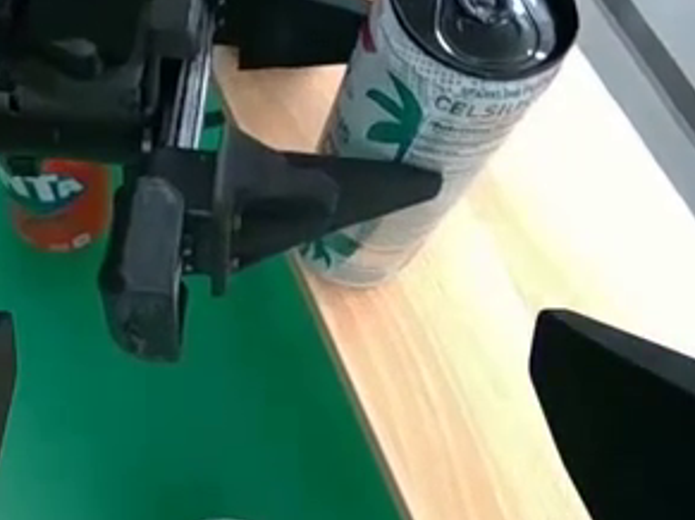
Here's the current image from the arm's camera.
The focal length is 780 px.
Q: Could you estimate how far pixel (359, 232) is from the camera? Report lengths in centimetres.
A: 30.9 cm.
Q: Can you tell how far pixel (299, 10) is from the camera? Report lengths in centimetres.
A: 28.0 cm.
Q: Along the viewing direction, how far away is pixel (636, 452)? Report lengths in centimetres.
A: 9.4 cm.
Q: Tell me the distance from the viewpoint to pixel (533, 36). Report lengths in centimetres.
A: 22.5 cm.
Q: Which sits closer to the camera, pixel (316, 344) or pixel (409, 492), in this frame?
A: Pixel (409, 492).
